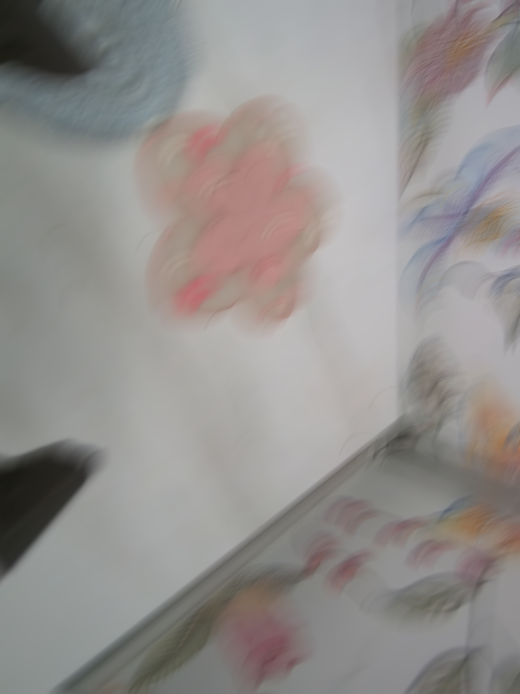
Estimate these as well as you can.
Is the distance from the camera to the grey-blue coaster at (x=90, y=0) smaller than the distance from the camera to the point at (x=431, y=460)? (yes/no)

Yes.

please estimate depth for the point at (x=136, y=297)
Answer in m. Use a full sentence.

The point at (x=136, y=297) sits 0.206 m from the camera.

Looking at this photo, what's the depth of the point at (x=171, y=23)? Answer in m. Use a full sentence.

Along the camera's viewing axis, the point at (x=171, y=23) is 0.175 m out.

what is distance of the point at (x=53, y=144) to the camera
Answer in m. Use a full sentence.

In this image, the depth of the point at (x=53, y=144) is roughly 0.161 m.

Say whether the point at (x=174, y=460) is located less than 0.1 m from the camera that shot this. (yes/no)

No.

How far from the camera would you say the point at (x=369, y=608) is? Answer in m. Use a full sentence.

In camera coordinates, the point at (x=369, y=608) has a depth of 0.349 m.

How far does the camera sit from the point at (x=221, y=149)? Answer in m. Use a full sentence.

The range from the camera to the point at (x=221, y=149) is 0.217 m.

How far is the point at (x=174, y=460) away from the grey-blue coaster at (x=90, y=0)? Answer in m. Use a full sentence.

A string stretched from the point at (x=174, y=460) to the grey-blue coaster at (x=90, y=0) would measure 0.246 m.

